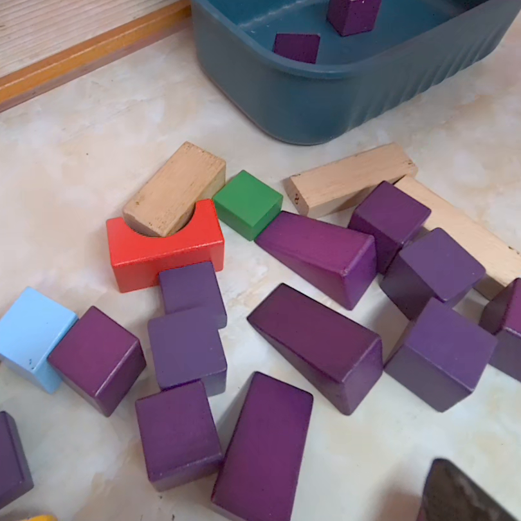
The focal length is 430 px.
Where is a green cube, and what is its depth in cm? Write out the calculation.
Position in the image: (247, 200)
Edge pixels: (223, 187), (270, 221)
Size in the image = sqrt((270 - 223)**2 + (221 - 187)**2) = 58 px
Actual size ~ 3.3 cm
Depth = focal length * actual size / size in the image = 430 * 3.3 / 58 = 24.5 cm
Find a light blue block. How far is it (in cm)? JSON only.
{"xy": [37, 320], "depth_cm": 19.4}
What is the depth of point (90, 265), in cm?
24.5
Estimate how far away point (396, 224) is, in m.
0.220
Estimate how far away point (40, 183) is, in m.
0.279
